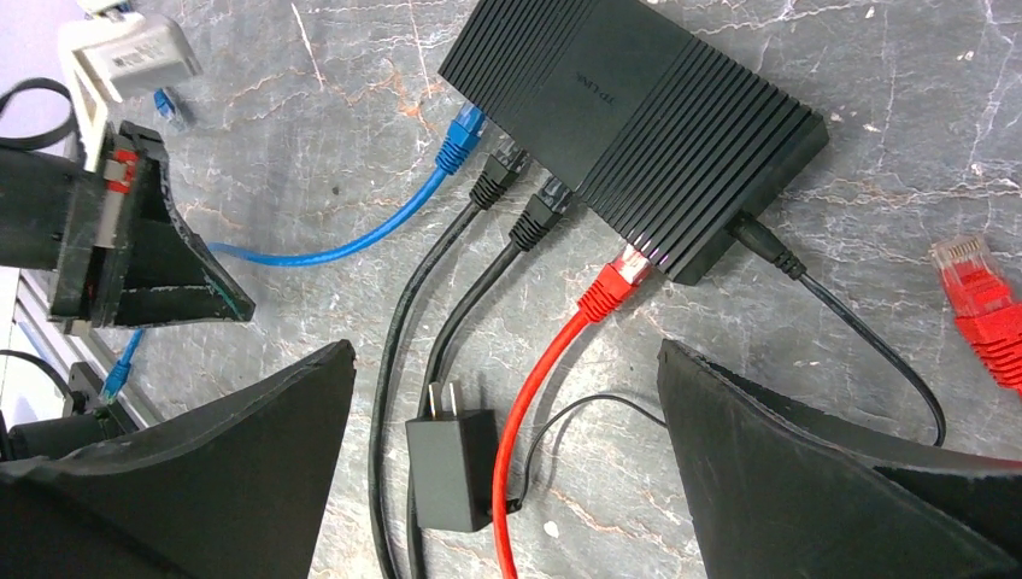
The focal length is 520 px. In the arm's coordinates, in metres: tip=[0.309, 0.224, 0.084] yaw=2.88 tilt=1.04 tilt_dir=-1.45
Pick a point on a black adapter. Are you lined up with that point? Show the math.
Black adapter: pixel (452, 437)
Spot straight below the gripper: (606, 339)
Offset right in the picture: about -0.061 m
Offset up in the picture: about -0.042 m
Picture right, in the arm's axes = (cos(yaw), sin(yaw)) = (cos(2.88), sin(2.88)) = (-0.966, 0.259)
Picture up, in the arm's axes = (-sin(yaw), cos(yaw)) = (-0.259, -0.966)
Move = offset right * picture right + offset up * picture up = -0.061 * (-0.966, 0.259) + (-0.042) * (-0.259, -0.966) = (0.070, 0.025) m
Goal = tip + move = (0.309, 0.224) + (0.070, 0.025) = (0.379, 0.249) m
Length of the move = sqrt(0.070^2 + 0.025^2) = 0.074 m
Lined up (within 0.02 m)? 0.074 >= 0.02, so no
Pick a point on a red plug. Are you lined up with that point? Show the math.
Red plug: pixel (988, 313)
Spot straight below the gripper: (606, 339)
Offset right in the picture: about 0.117 m
Offset up in the picture: about 0.011 m
Picture right, in the arm's axes = (cos(yaw), sin(yaw)) = (cos(2.88), sin(2.88)) = (-0.966, 0.259)
Picture up, in the arm's axes = (-sin(yaw), cos(yaw)) = (-0.259, -0.966)
Move = offset right * picture right + offset up * picture up = 0.117 * (-0.966, 0.259) + 0.011 * (-0.259, -0.966) = (-0.116, 0.020) m
Goal = tip + move = (0.309, 0.224) + (-0.116, 0.020) = (0.193, 0.244) m
Length of the move = sqrt((-0.116)^2 + 0.020^2) = 0.118 m
Lined up (within 0.02 m)? 0.118 >= 0.02, so no
